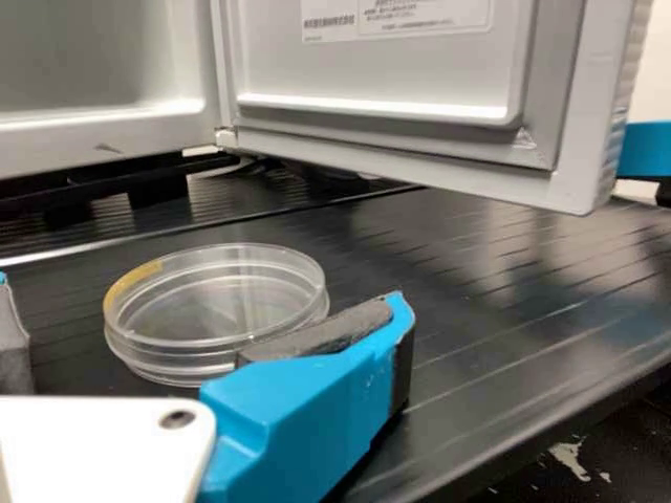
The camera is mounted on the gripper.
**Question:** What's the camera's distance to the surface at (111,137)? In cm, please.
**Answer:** about 37.6 centimeters

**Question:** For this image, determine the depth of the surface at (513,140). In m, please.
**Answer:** about 0.241 meters

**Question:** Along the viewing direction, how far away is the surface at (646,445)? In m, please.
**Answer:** about 0.351 meters

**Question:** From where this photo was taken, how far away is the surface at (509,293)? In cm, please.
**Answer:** about 23.9 centimeters

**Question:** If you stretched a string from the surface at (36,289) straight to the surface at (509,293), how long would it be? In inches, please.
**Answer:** about 9.8 inches

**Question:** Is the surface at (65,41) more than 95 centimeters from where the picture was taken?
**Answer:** no

